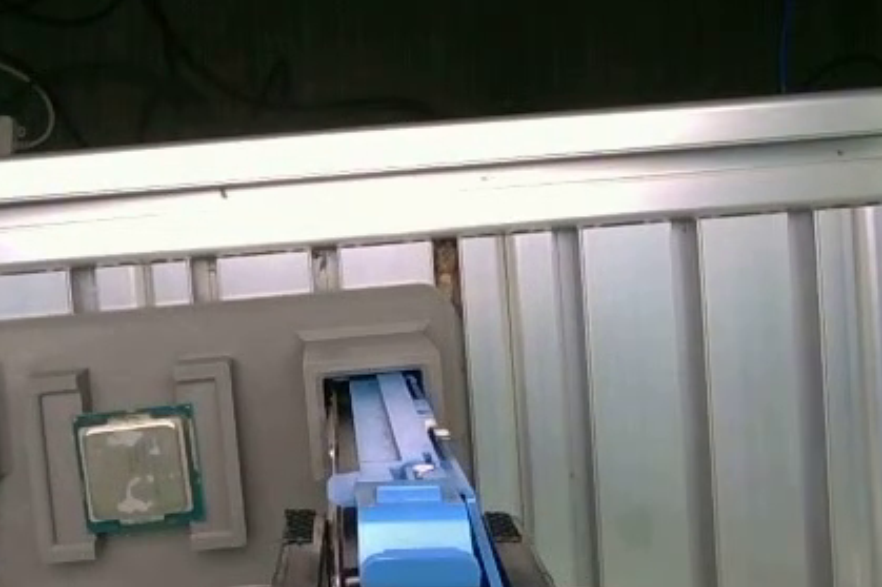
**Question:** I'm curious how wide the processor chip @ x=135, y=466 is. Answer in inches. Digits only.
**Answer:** 1.4

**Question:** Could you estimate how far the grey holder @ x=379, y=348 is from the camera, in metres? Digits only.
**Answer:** 0.252

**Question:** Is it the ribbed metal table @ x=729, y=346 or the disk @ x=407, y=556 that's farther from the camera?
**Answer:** ribbed metal table

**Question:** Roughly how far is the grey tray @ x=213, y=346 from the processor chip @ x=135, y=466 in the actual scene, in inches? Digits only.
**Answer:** 1.7

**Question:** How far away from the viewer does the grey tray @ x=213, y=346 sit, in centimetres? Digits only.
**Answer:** 26.7

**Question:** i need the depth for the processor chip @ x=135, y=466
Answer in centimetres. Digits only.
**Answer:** 25.6

